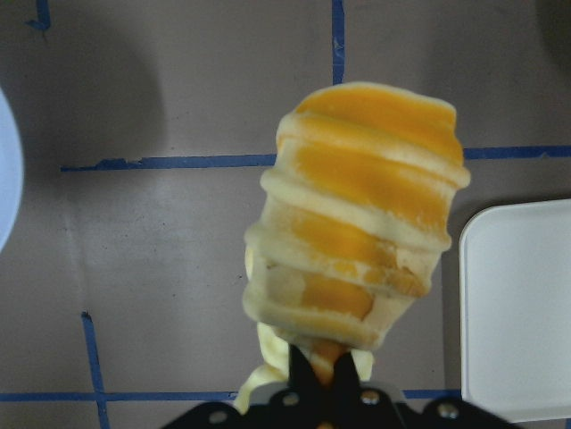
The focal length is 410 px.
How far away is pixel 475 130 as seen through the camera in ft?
1.151

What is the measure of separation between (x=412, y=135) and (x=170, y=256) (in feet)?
0.992

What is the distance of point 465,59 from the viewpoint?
1.107ft

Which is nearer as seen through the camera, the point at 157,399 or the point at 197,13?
the point at 197,13

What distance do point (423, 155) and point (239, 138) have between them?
0.248 meters

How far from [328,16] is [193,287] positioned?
0.267m

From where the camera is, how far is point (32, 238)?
38.4 cm

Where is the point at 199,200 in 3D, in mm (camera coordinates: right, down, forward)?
(-82, -10, 372)

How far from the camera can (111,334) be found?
406 mm

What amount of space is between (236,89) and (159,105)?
68 millimetres

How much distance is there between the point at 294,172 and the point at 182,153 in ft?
0.832

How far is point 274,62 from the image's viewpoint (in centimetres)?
34.2

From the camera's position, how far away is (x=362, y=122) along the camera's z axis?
13.2cm

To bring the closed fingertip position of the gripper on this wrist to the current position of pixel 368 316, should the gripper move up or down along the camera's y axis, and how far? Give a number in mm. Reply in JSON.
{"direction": "up", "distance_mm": 27}

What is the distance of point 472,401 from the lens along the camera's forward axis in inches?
16.23

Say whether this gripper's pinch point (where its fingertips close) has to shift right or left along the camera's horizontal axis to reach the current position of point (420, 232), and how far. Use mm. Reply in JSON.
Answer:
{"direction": "right", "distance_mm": 30}

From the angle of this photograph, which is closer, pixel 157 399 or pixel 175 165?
pixel 175 165

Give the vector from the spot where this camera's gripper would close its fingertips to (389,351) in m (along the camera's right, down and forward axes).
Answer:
(0.085, 0.077, 0.243)

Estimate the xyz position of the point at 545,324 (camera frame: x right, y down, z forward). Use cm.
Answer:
(24.2, 10.7, 39.0)

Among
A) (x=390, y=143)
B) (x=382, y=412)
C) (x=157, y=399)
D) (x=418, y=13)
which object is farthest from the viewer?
(x=157, y=399)

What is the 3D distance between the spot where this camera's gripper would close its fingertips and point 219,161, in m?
0.240

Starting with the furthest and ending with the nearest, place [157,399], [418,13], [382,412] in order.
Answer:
[157,399], [418,13], [382,412]

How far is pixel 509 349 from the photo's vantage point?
397mm

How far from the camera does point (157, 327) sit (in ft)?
1.323

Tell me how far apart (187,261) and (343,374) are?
0.920 feet

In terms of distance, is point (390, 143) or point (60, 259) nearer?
point (390, 143)

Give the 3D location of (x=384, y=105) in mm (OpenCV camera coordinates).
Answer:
(30, -35, 134)
